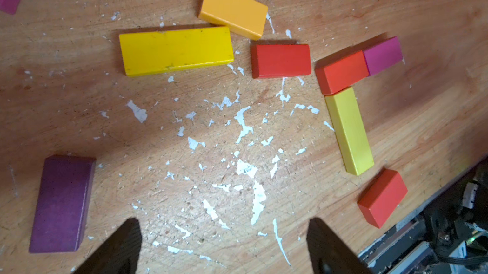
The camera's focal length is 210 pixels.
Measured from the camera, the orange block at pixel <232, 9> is 18.9 centimeters away.
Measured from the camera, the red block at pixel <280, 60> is 20.4 centimeters away.
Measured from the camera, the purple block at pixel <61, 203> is 14.7 centimeters away.
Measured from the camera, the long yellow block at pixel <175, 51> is 17.3 centimeters away.
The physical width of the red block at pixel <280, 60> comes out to 2.9 centimeters.
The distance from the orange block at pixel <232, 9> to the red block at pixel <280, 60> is 6.2 centimeters.
